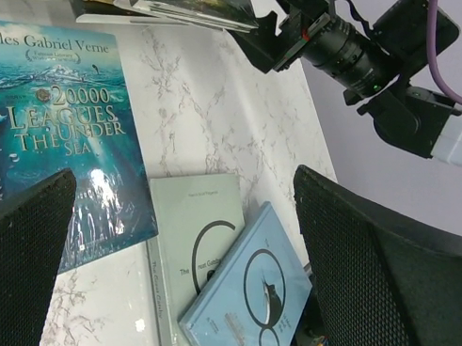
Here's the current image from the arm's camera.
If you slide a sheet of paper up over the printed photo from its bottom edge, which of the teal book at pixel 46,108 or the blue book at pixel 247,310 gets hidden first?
The blue book.

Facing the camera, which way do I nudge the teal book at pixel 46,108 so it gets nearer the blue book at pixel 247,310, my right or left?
Left.

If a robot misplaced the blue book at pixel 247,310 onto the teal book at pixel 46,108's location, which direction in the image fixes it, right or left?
Right.

